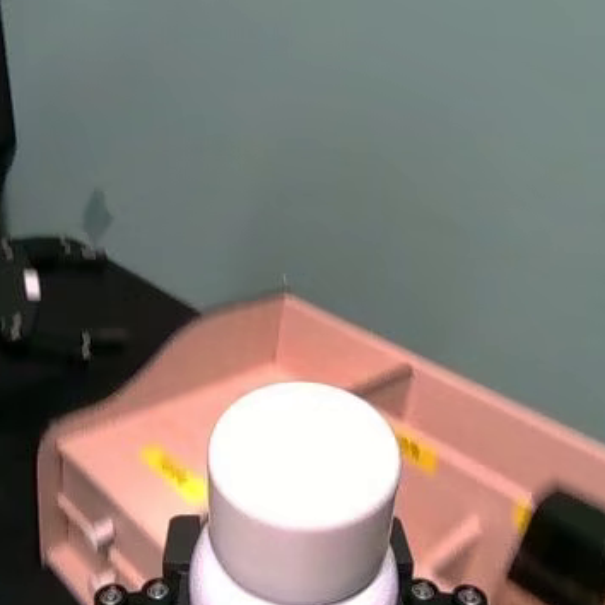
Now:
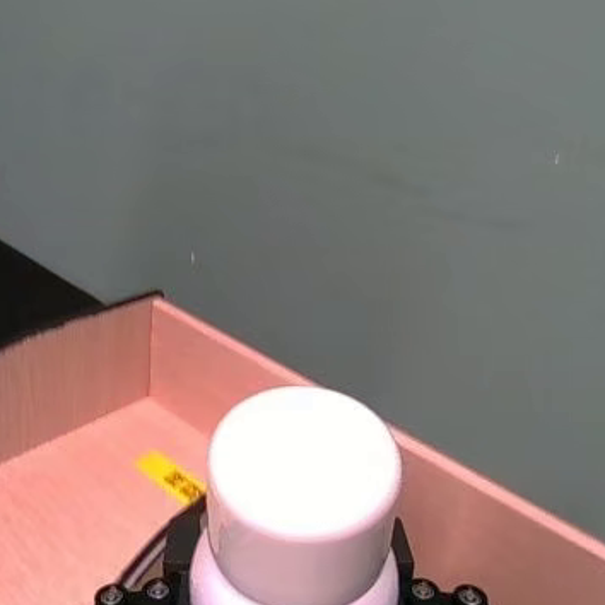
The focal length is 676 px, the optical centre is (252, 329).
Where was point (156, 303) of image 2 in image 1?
[286, 299]
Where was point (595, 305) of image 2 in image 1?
[587, 310]
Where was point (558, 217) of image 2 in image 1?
[560, 250]
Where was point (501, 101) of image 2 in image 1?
[522, 170]
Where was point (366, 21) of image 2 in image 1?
[428, 111]
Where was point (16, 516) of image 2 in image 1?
[205, 425]
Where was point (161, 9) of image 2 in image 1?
[272, 93]
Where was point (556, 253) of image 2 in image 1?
[559, 275]
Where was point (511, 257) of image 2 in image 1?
[529, 277]
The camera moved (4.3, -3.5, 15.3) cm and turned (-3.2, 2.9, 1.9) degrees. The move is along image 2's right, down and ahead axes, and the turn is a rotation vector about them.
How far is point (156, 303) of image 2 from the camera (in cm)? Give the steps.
In image 1: (286, 299)
Lens distortion: small
With the camera's turn undone = (286, 299) rotated by (3.2, -2.9, -1.9) degrees = (250, 261)
Disparity in x = 250 − 156 = 94 px
Pixels from centre = 250 − 252 = -2 px
Depth = (focal length × move right − pixels from centre × move ahead) ÷ disparity = (676 × 4.3 − (-2) × 15.3) ÷ 94 = (2906.8 − (-30.6)) ÷ 94 = 2937.4 ÷ 94 = 31.2 cm
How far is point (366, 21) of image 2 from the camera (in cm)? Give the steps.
In image 1: (428, 111)
Lens distortion: small
With the camera's turn undone = (428, 111) rotated by (3.2, -2.9, -1.9) degrees = (387, 66)
Disparity in y = 66 − 21 = 45 px
Pixels from centre = 66 − 329 = -263 px
Depth = (focal length × move down − pixels from centre × move ahead) ÷ disparity = (676 × (-3.5) − (-263) × 15.3) ÷ 45 = (-2366 − (-4023.9)) ÷ 45 = 1657.9 ÷ 45 = 36.8 cm
